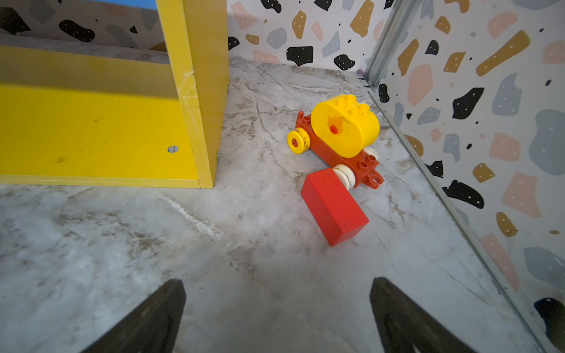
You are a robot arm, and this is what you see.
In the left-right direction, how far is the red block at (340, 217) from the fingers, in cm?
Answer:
4.9 cm right.
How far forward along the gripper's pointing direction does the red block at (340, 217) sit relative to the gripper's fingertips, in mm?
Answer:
Approximately 68 mm.
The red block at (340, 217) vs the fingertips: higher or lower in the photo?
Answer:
Higher.
